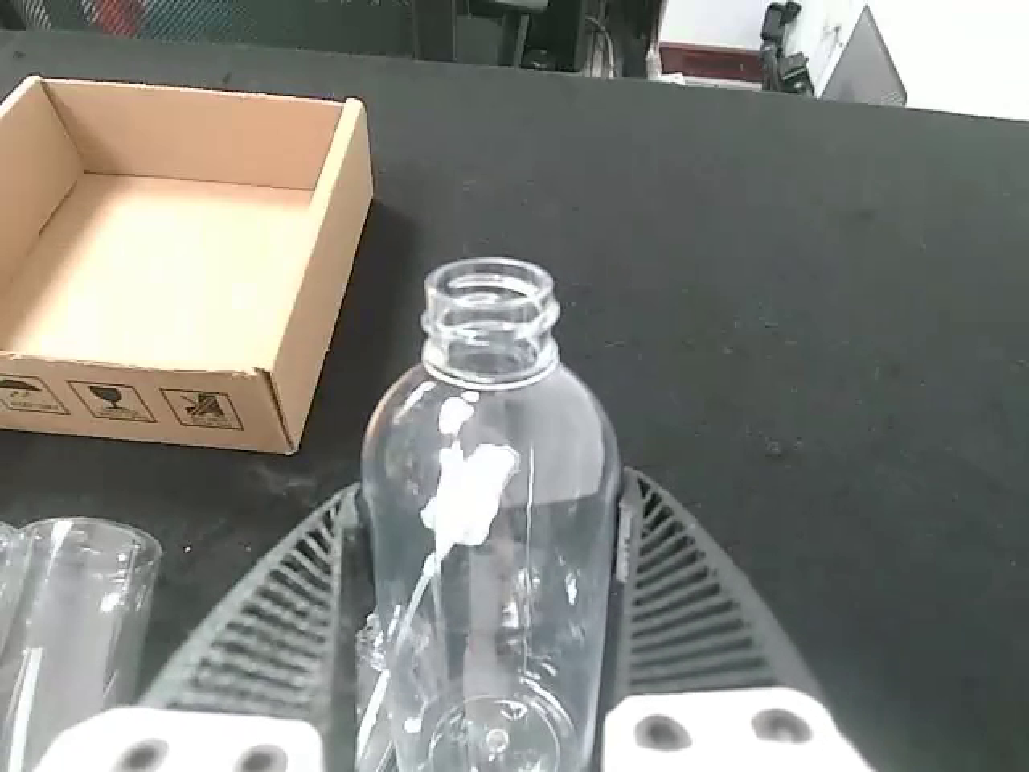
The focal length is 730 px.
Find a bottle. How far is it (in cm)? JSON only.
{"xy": [491, 470], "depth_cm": 10.3}
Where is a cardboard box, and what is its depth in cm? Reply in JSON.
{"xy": [180, 224], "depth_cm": 32.6}
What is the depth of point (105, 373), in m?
0.23
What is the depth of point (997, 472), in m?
0.26
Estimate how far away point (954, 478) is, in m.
0.26
